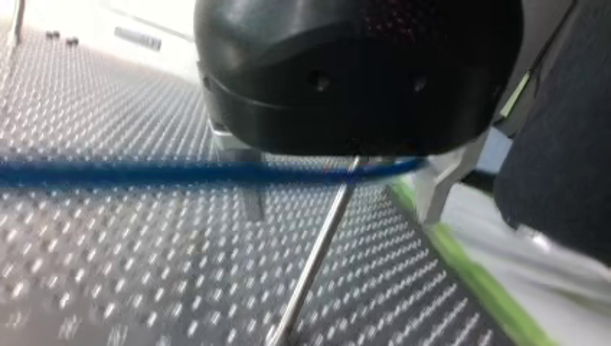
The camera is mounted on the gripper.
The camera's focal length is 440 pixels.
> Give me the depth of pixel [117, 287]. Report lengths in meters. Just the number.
0.23
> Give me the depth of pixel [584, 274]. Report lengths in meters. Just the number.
0.65
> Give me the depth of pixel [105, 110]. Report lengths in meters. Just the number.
0.47
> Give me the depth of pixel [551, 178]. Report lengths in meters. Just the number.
0.79
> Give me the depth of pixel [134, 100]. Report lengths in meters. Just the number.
0.55
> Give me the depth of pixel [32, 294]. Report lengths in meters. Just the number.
0.20
